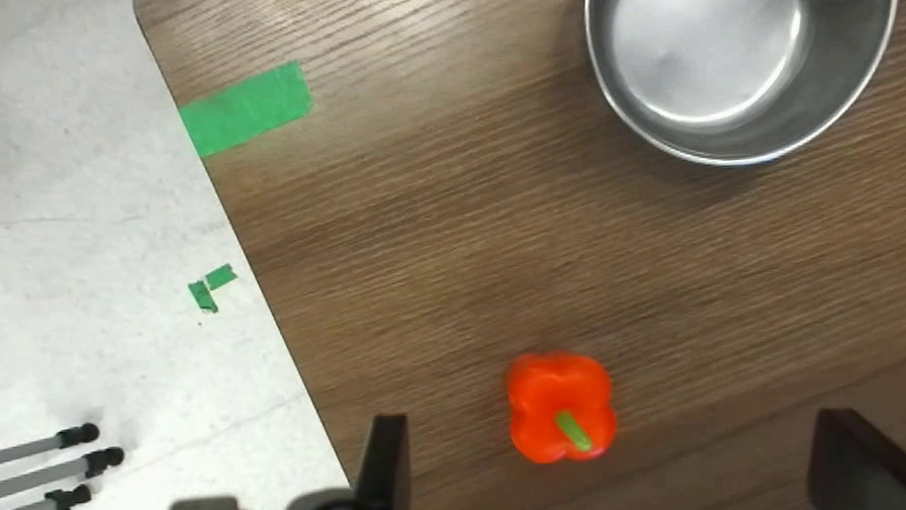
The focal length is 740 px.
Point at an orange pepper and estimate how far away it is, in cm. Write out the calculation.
Position in the image: (558, 383)
Opposite edges: (558, 353), (565, 457)
Span in pixels = √((565 - 558)² + (457 - 353)²) = 104 px
Physical span ≈ 4.7 cm
Distance = focal length · physical span / span in pixels = 740 · 4.7 / 104 = 33.4 cm
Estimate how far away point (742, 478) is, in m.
0.40
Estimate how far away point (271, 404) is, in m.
1.09
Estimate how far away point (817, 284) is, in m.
0.37
